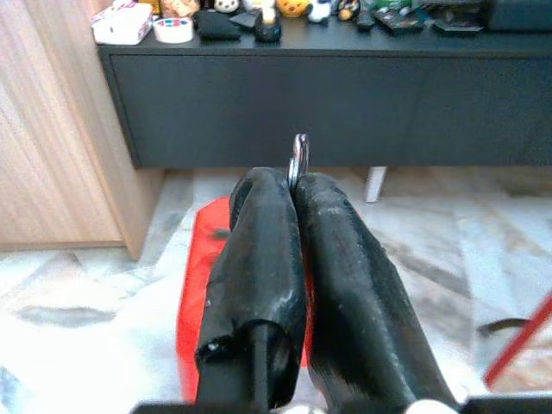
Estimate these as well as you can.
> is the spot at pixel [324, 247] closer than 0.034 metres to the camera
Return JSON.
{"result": false}
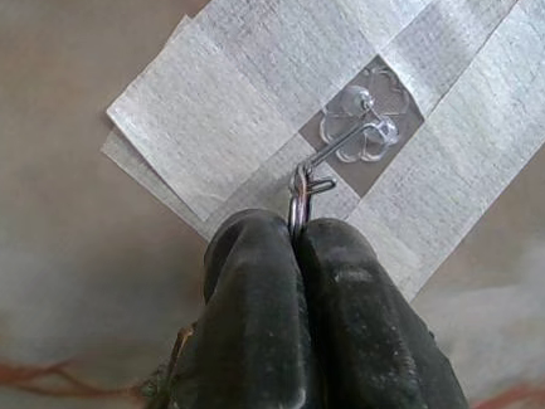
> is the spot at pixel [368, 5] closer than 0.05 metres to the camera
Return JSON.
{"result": false}
